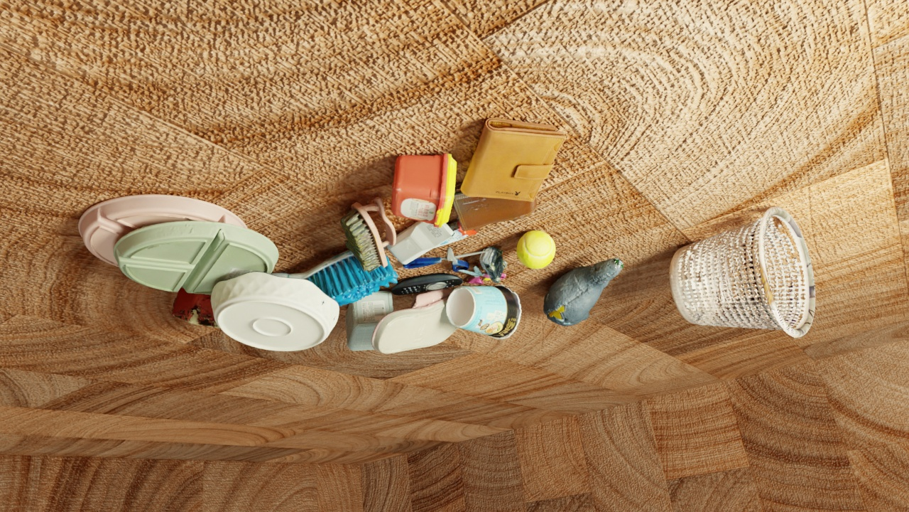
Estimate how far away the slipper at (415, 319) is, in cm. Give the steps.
Edge pixels: (372, 343), (455, 326)
Real span across the view ≈ 16.4 cm
Apparent span = sqrt((455 - 372)^2 + (343 - 326)^2) = 85 px
Focal length ≈ 650 px
Depth = focal length * real span / apparent span = 650 * 16.4 / 85 = 125.4 cm
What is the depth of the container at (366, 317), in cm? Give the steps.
Edge pixels: (373, 293), (373, 349)
Real span across the view ≈ 11.2 cm
Apparent span = 349 - 293 = 56 px
Depth = focal length * real span / apparent span = 650 * 11.2 / 56 = 130.0 cm
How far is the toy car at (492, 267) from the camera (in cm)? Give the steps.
Edge pixels: (494, 246), (494, 282)
Real span across the view ≈ 6.5 cm
Apparent span = 282 - 246 = 36 px
Depth = focal length * real span / apparent span = 650 * 6.5 / 36 = 117.4 cm
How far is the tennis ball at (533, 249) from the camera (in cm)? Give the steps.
Edge pixels: (516, 249), (556, 249)
Real span across the view ≈ 6.7 cm
Apparent span = 556 - 516 = 40 px
Depth = focal length * real span / apparent span = 650 * 6.7 / 40 = 108.9 cm
